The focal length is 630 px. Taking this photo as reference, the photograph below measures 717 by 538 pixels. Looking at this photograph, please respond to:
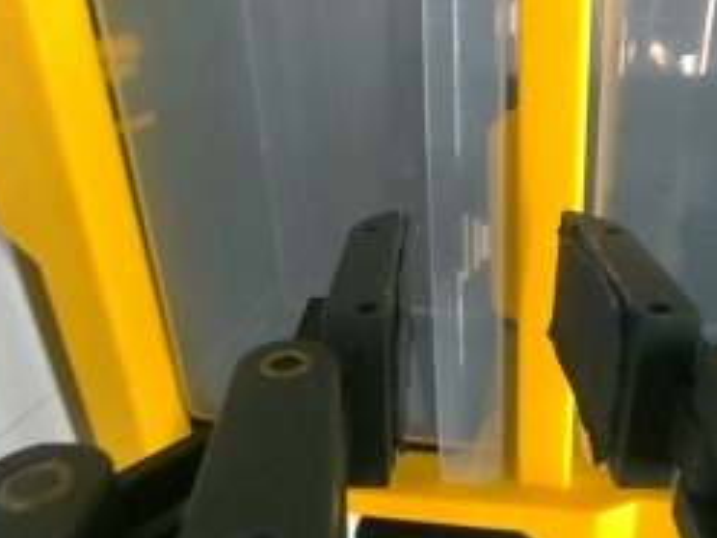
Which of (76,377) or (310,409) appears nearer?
(310,409)

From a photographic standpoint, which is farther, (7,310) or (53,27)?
(7,310)

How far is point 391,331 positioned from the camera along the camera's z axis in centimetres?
7.9

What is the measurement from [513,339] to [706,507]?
64mm

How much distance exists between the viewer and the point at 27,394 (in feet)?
0.493

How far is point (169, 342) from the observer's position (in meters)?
0.156

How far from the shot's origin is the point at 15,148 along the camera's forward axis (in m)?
0.126

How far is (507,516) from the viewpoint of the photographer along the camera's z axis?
0.134m

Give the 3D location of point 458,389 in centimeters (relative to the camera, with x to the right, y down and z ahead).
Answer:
(2.1, 2.5, 12.9)

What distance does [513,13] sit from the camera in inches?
3.92

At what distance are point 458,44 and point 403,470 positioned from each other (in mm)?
93

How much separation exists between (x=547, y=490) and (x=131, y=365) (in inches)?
3.73

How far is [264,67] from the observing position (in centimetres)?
12.1

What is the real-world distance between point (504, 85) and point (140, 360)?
99 mm

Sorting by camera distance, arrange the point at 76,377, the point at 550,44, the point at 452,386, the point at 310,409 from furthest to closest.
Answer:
the point at 76,377 → the point at 452,386 → the point at 550,44 → the point at 310,409

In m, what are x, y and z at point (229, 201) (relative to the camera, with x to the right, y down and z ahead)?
(-0.026, -0.014, 0.134)

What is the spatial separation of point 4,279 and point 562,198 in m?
0.117

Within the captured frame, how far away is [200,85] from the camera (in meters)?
0.125

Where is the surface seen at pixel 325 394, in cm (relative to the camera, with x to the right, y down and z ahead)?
(-0.3, 1.3, 6.7)

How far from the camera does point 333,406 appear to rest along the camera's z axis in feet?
0.214

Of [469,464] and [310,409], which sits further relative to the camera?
[469,464]

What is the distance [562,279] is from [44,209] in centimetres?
10.0

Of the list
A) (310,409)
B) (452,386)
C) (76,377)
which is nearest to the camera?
(310,409)
